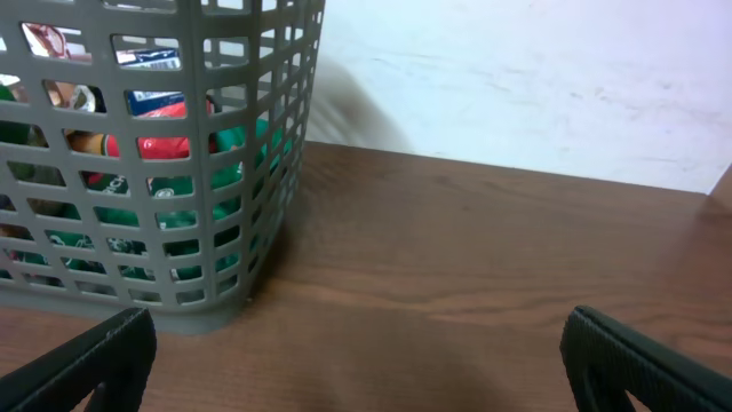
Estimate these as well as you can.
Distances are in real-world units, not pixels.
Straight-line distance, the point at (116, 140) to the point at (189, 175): 4 cm.
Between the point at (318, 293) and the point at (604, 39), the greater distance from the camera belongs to the point at (604, 39).
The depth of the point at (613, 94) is 55 cm.
